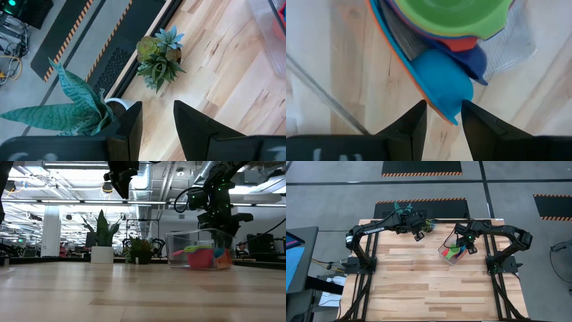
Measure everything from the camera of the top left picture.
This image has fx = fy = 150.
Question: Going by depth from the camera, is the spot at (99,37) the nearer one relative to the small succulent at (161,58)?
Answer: No

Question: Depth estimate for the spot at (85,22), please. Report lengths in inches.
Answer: Maybe 69.5 inches.

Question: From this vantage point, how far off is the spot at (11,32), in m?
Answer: It's about 2.190 meters away.

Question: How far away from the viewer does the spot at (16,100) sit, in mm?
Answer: About 2069 millimeters from the camera.

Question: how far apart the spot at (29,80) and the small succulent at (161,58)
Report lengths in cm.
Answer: The distance is about 241.2 centimeters.

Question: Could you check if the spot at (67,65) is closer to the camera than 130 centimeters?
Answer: No

